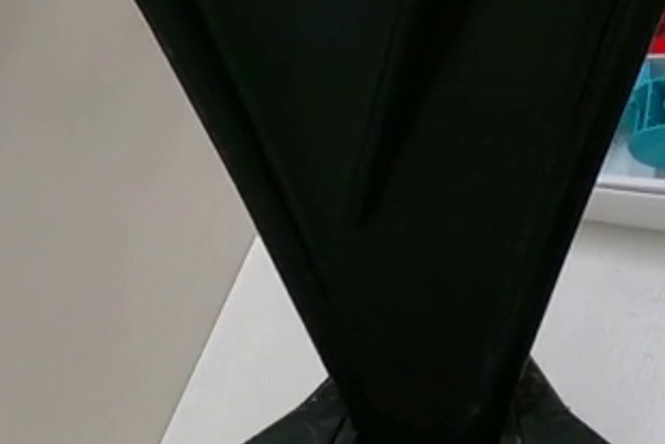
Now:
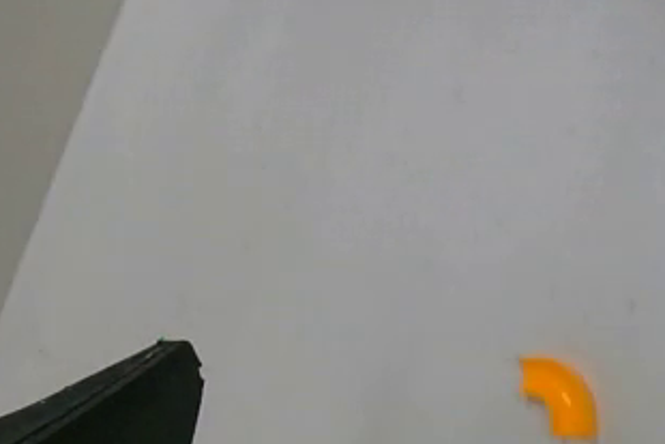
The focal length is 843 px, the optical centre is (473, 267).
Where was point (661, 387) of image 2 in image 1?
out of view
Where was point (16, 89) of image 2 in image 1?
[129, 389]
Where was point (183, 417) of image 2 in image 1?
on the gripper
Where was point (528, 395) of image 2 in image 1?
out of view
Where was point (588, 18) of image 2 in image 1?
[639, 324]
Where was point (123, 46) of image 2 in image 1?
[222, 348]
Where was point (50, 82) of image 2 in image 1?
[157, 382]
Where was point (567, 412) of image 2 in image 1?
out of view
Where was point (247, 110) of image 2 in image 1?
hidden
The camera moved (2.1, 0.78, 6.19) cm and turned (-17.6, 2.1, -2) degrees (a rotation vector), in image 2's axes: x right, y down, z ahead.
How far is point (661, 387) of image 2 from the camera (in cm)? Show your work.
Same point in image 1: out of view, so can't triangulate
Depth by eye ≈ 31.7 cm
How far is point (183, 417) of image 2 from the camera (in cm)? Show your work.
Same point in image 1: it moves with the camera, so can't triangulate
Depth by eye ≈ 14.5 cm
